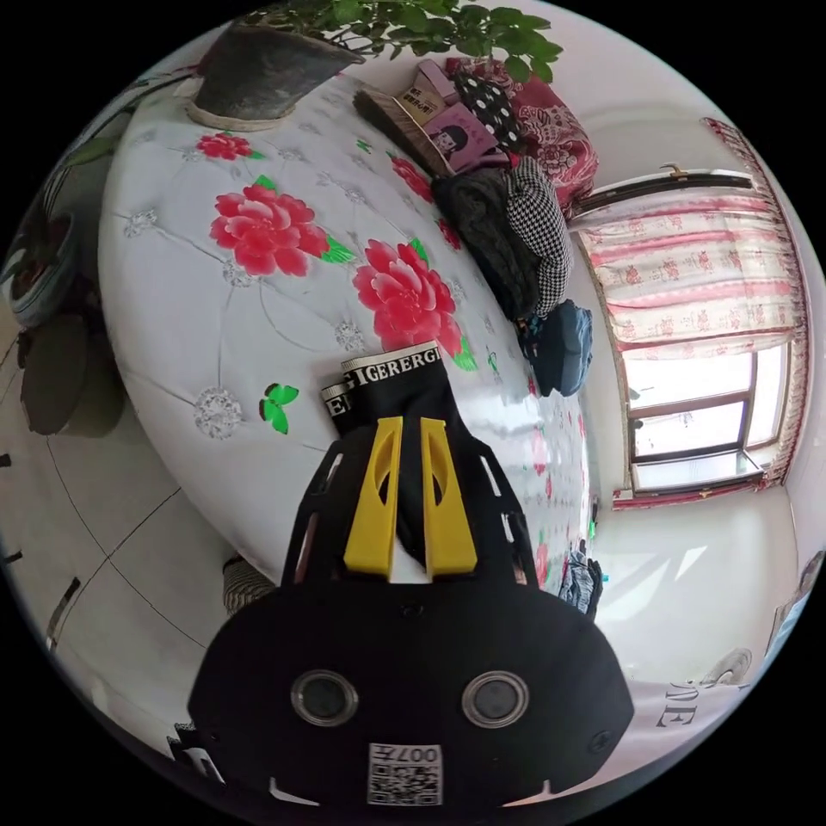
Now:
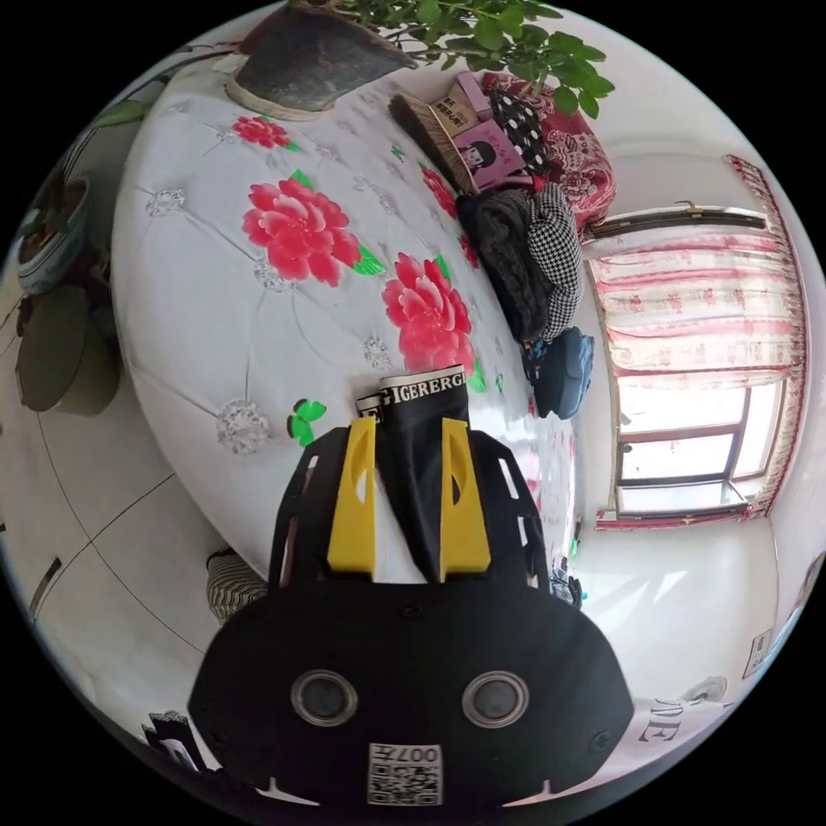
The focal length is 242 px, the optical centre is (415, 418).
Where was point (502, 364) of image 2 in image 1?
[495, 342]
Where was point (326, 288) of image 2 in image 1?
[294, 280]
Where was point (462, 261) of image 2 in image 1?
[441, 243]
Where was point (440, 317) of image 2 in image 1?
[419, 298]
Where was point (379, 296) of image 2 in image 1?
[350, 282]
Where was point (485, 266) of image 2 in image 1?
[468, 246]
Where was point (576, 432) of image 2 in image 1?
[584, 411]
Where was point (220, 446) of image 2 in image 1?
[198, 433]
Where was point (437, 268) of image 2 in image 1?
[413, 251]
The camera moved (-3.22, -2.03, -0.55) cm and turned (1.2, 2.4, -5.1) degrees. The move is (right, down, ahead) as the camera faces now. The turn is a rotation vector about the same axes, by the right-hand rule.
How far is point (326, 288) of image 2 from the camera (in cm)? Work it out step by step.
Match in image 1: (294, 280)
Lens distortion: too large to triangulate
Estimated depth ≈ 20.9 cm
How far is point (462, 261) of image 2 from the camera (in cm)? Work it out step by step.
Match in image 1: (441, 243)
Lens distortion: too large to triangulate
Estimated depth ≈ 46.1 cm
